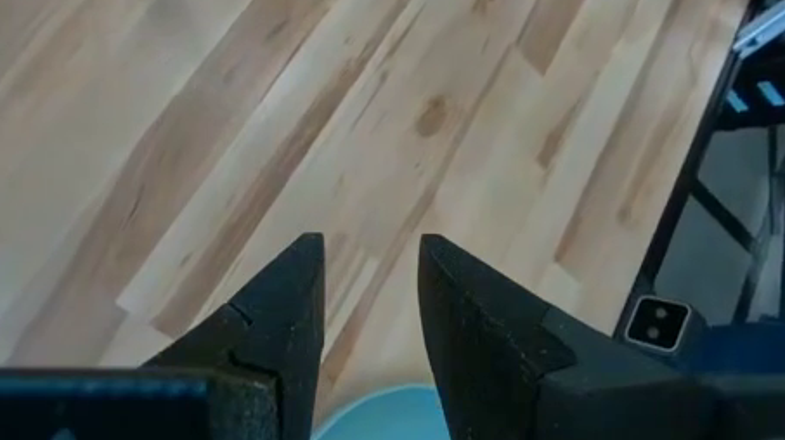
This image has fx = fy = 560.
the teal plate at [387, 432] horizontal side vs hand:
right
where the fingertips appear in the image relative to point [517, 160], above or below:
below
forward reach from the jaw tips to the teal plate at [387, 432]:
0.199 m
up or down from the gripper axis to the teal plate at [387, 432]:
down
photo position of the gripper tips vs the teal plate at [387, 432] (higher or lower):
higher
